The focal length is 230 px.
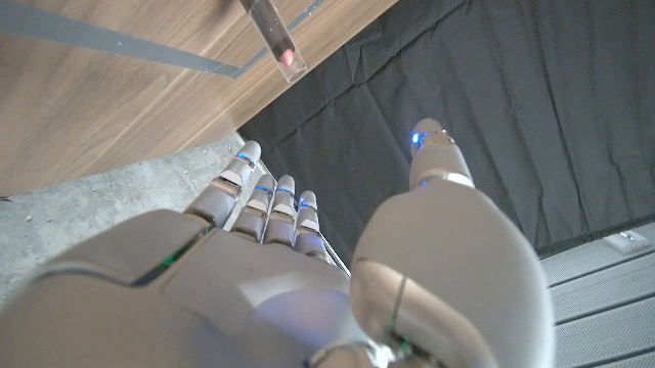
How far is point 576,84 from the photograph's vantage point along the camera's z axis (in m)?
0.570

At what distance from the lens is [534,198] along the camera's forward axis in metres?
0.694

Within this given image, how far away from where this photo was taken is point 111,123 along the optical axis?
228 mm

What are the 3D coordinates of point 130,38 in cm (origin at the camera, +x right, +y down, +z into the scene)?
(-13.2, -9.6, 15.6)

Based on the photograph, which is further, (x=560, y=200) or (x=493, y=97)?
(x=560, y=200)

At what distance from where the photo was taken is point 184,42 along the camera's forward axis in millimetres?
192

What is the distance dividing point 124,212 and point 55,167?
0.109 m

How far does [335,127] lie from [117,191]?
50.4 centimetres

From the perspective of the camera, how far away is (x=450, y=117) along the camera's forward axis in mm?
626

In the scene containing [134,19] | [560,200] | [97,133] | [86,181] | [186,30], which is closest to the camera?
[134,19]

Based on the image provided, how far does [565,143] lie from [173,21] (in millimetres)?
903

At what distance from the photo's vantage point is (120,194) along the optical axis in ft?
1.097

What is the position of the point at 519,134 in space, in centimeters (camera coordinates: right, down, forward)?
(54.4, -14.1, 62.8)

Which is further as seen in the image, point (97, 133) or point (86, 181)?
point (86, 181)

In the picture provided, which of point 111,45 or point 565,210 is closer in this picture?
point 111,45

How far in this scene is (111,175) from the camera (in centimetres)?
33.4

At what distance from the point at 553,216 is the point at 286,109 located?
874mm

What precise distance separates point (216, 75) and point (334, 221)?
613 millimetres

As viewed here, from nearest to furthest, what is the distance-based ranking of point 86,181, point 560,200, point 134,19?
point 134,19
point 86,181
point 560,200

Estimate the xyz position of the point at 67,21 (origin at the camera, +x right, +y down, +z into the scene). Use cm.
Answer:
(-13.8, -8.4, 12.3)

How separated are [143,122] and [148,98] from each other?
51mm

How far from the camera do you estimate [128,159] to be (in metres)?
0.334

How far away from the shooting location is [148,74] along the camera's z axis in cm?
19.9
